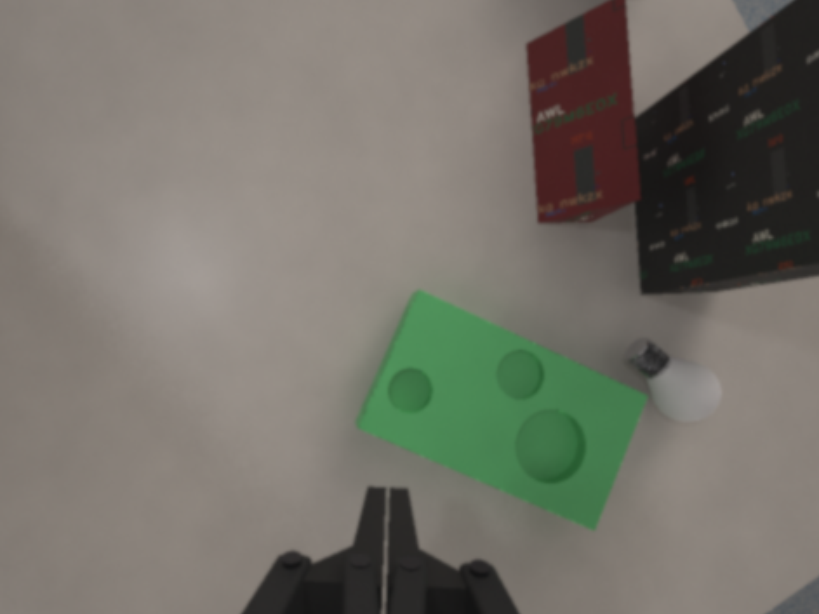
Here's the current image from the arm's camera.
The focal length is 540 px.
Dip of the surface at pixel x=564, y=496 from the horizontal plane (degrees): 0
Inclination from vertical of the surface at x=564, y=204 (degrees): 36
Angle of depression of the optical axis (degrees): 79
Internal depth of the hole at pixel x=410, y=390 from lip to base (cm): 0.8
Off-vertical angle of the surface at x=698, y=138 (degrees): 0
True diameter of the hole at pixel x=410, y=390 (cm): 2.3
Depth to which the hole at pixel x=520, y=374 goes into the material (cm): 0.6
